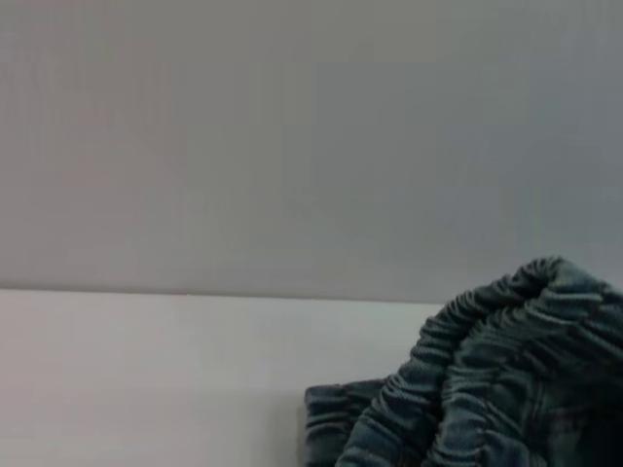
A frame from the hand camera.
### Which lies at a shorter distance from the camera: the spot at (x=218, y=262) or the spot at (x=435, y=54)?
the spot at (x=435, y=54)

### How far from the camera would you say the spot at (x=395, y=276) is?
341 mm

### Say the depth of the spot at (x=397, y=209).
314 mm

### How far does the camera sit from the spot at (x=379, y=173)?
300 mm

### Which one's further back, the spot at (x=208, y=32) or the spot at (x=237, y=173)?
the spot at (x=237, y=173)

